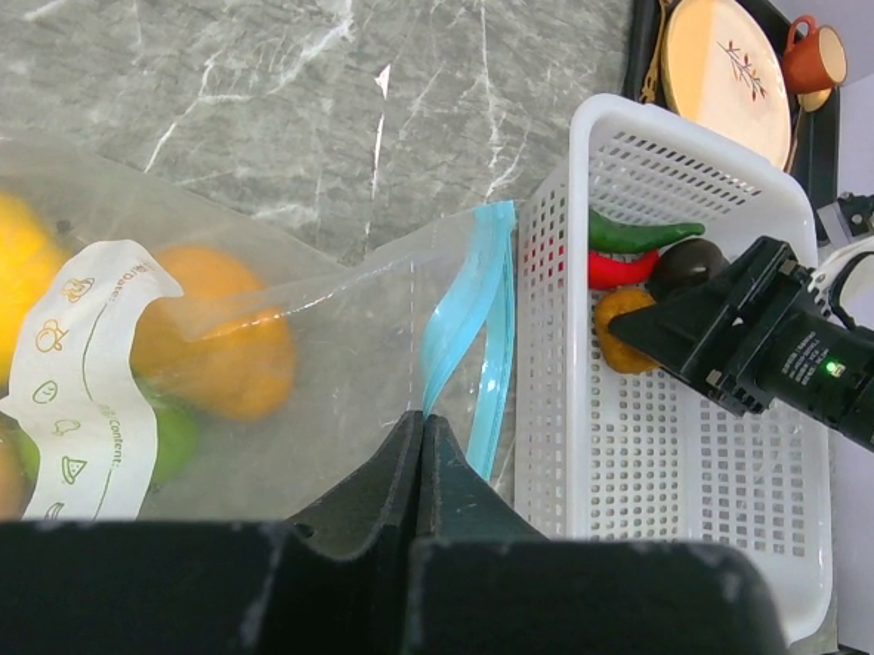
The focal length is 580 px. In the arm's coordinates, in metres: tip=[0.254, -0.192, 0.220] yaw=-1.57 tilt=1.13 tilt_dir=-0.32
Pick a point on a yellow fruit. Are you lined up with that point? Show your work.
Yellow fruit: at (234, 370)
Spot straight below the gripper: (233, 434)
Gap right in the picture: about -0.003 m
Gap up in the picture: about 0.035 m
Picture right, in the arm's axes = (cos(yaw), sin(yaw)) = (cos(-1.57), sin(-1.57)) = (0.001, -1.000)
Picture up, in the arm's axes = (-sin(yaw), cos(yaw)) = (1.000, 0.001)
Move = gap right * picture right + gap up * picture up = -0.003 * (0.001, -1.000) + 0.035 * (1.000, 0.001) = (0.035, 0.003) m
Goal = tip + move = (0.254, -0.192) + (0.035, 0.003) = (0.289, -0.189) m
Length of the move = sqrt(0.035^2 + 0.003^2) = 0.035 m
Lined up (within 0.02 m)? 0.035 >= 0.02, so no
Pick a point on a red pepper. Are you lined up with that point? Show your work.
Red pepper: at (608, 272)
Spot straight below the gripper: (233, 434)
Gap right in the picture: about 0.255 m
Gap up in the picture: about 0.127 m
Picture right, in the arm's axes = (cos(yaw), sin(yaw)) = (cos(-1.57), sin(-1.57)) = (0.001, -1.000)
Picture up, in the arm's axes = (-sin(yaw), cos(yaw)) = (1.000, 0.001)
Move = gap right * picture right + gap up * picture up = 0.255 * (0.001, -1.000) + 0.127 * (1.000, 0.001) = (0.127, -0.255) m
Goal = tip + move = (0.254, -0.192) + (0.127, -0.255) = (0.381, -0.447) m
Length of the move = sqrt(0.127^2 + (-0.255)^2) = 0.285 m
Lined up (within 0.02 m)? 0.285 >= 0.02, so no
